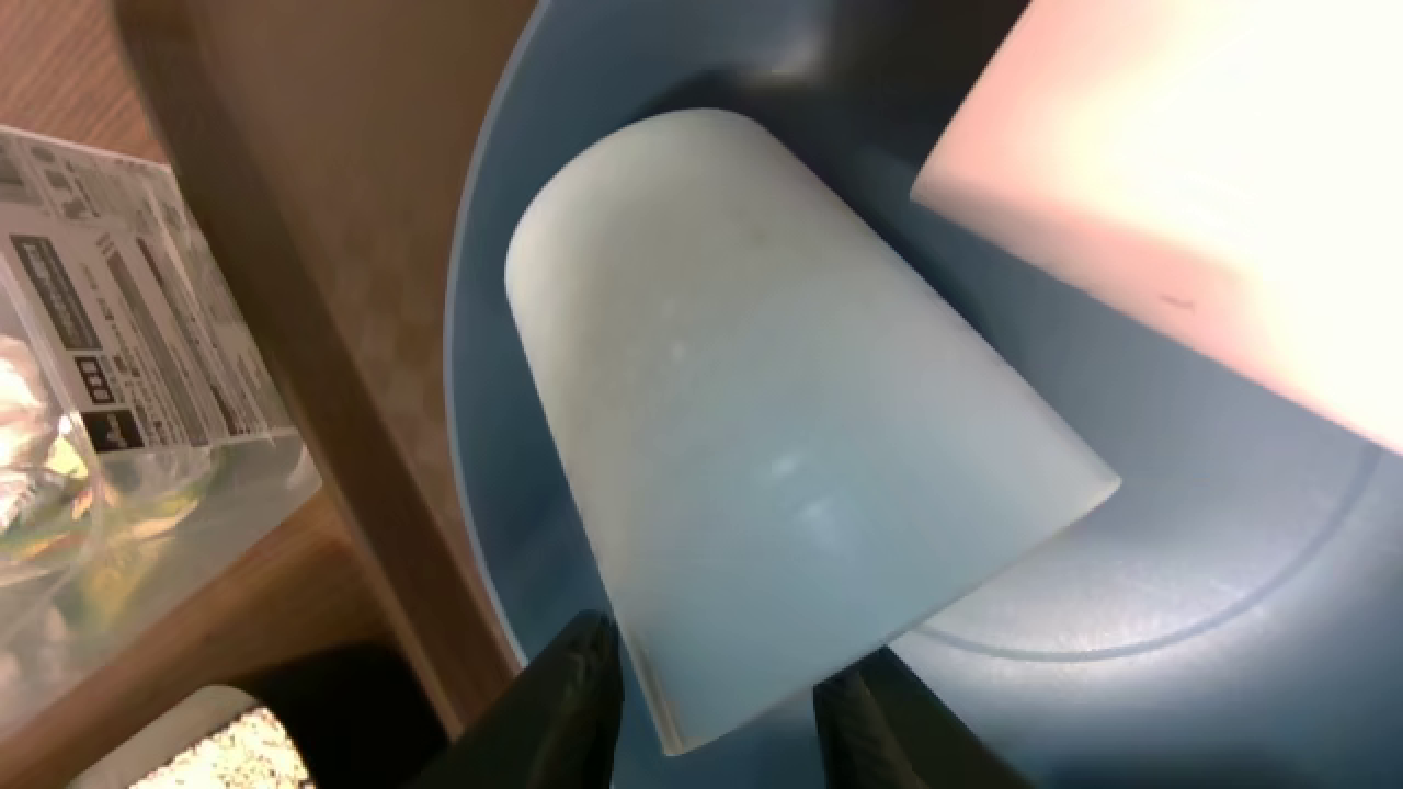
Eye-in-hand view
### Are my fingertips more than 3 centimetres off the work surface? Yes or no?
yes

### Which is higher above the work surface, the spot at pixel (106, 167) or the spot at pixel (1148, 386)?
the spot at pixel (106, 167)

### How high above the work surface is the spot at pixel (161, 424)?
4.8 centimetres

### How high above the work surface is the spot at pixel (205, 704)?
4.1 centimetres

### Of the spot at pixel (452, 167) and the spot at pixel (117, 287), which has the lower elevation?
the spot at pixel (452, 167)

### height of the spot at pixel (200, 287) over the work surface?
2.2 centimetres

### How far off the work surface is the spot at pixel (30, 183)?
5.1 centimetres

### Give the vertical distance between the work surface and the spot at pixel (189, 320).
3.0 centimetres

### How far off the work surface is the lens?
15.4 centimetres

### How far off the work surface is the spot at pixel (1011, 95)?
6.3 centimetres

